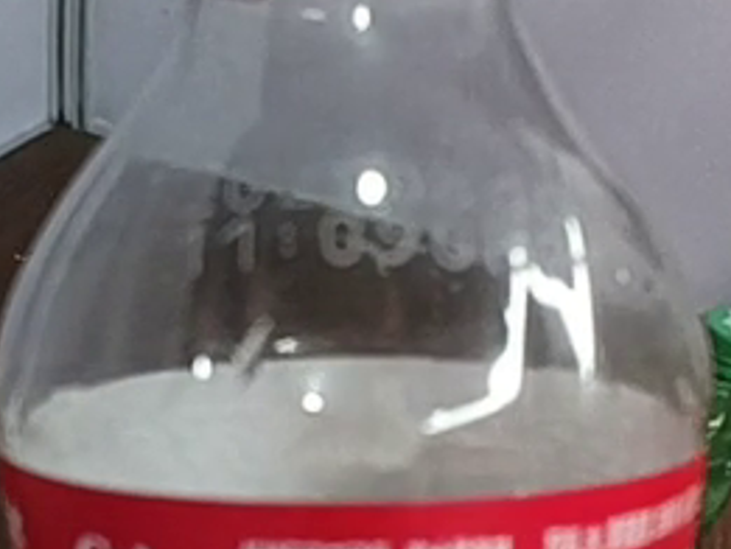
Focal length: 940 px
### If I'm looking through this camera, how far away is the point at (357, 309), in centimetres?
5.4cm

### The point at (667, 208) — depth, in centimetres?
75.4cm

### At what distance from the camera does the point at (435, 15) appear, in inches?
2.6in

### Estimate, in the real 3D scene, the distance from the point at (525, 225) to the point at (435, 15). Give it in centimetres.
1.7cm

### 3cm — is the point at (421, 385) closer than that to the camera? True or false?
false

